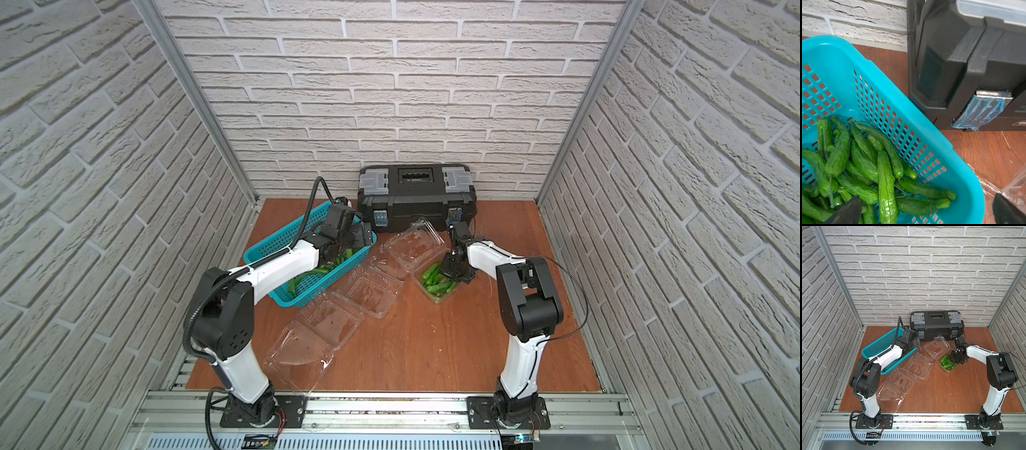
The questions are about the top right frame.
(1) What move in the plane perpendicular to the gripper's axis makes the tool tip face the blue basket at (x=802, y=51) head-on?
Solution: left 14.8 centimeters / up 8.6 centimeters
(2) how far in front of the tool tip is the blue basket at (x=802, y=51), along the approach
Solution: 11.3 centimeters
